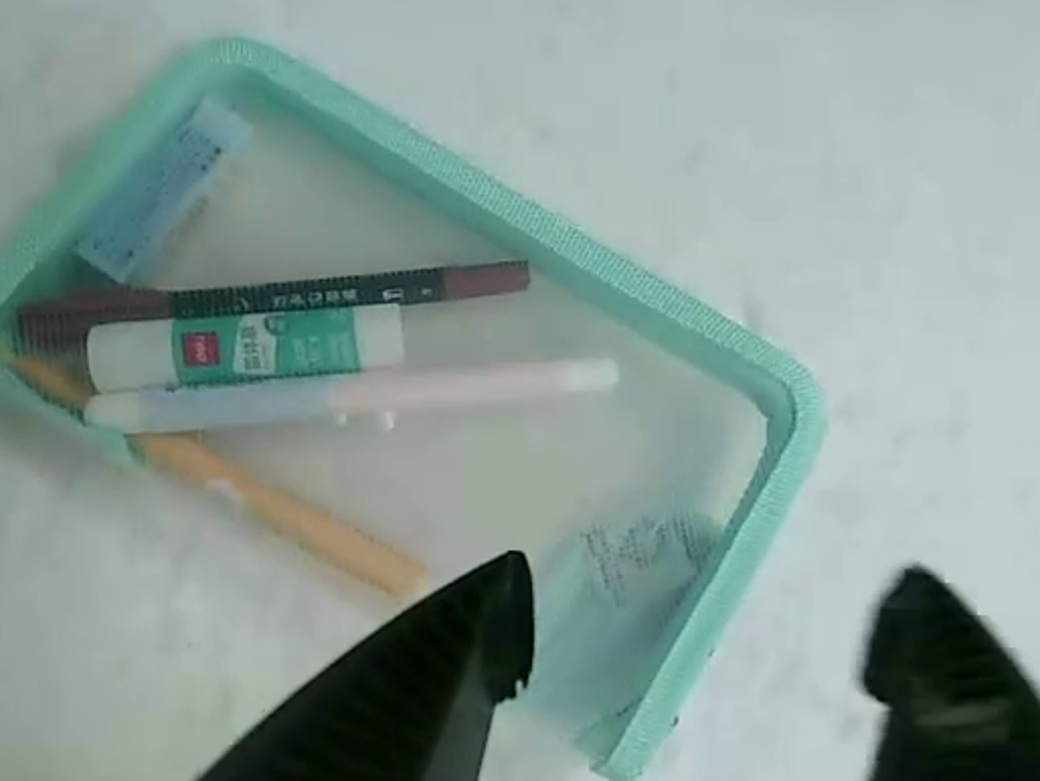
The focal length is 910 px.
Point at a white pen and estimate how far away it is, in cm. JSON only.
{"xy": [482, 391], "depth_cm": 29.6}
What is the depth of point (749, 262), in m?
0.340
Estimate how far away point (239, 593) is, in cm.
29.1
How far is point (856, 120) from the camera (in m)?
0.359
